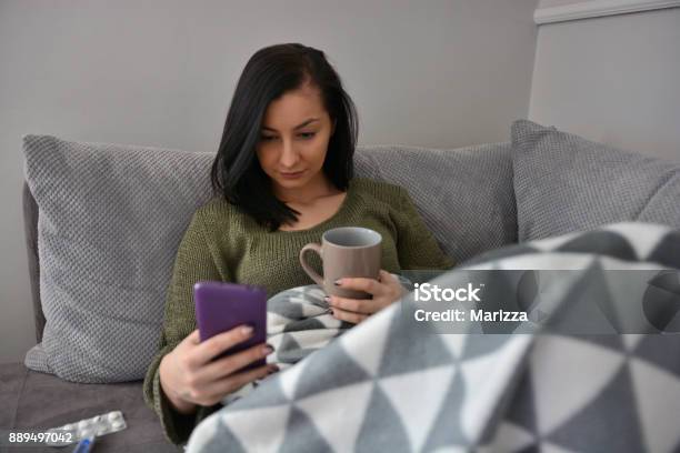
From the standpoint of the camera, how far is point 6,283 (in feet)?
4.52

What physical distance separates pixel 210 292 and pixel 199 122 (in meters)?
0.94

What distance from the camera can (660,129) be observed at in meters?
1.34

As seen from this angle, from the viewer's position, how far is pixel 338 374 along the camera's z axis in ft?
1.86

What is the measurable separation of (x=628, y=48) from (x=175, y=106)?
3.88 feet

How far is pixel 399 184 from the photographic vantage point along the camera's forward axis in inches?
50.2

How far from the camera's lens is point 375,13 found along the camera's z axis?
150cm

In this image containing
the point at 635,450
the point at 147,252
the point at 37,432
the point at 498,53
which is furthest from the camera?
the point at 498,53

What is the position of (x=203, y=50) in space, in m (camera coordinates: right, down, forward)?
(-0.34, -0.44, 1.36)

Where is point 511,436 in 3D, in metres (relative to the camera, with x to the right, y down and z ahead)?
(0.16, 0.20, 0.51)

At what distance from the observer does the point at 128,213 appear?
1058 millimetres

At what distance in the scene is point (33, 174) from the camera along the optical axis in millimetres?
1007

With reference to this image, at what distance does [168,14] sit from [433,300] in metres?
1.05

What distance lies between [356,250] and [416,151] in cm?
70

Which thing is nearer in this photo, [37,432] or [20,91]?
[37,432]

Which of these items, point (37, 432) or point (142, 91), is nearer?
point (37, 432)

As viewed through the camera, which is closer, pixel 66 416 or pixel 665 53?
pixel 66 416

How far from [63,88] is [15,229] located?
376mm

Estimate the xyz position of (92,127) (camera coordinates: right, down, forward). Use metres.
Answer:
(-0.61, -0.24, 1.33)

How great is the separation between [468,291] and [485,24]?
1.27m

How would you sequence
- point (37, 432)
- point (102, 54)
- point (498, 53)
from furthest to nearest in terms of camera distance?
point (498, 53), point (102, 54), point (37, 432)

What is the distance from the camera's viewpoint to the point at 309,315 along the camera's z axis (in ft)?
2.73

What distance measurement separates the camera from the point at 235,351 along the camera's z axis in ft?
2.06
